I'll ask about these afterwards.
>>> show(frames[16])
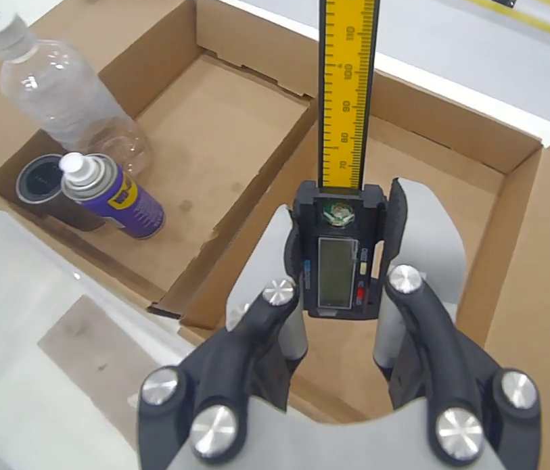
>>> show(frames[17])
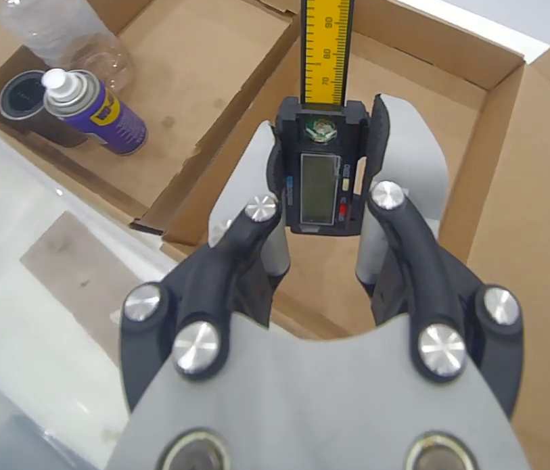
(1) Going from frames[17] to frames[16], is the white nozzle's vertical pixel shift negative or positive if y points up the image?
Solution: negative
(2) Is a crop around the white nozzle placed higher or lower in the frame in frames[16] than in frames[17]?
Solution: lower
